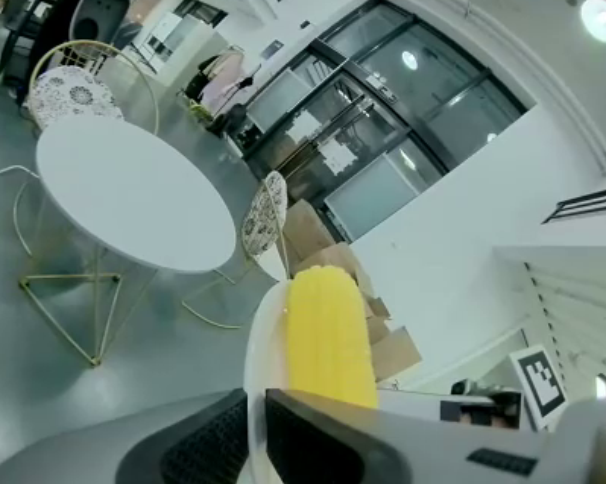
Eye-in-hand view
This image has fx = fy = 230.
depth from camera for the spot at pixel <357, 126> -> roughly 388.4 cm
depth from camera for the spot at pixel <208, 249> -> roughly 46.1 cm
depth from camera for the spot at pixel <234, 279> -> roughly 156.9 cm
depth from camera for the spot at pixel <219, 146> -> roughly 379.9 cm
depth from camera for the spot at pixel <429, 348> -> roughly 308.6 cm
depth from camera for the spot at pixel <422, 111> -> roughly 355.9 cm
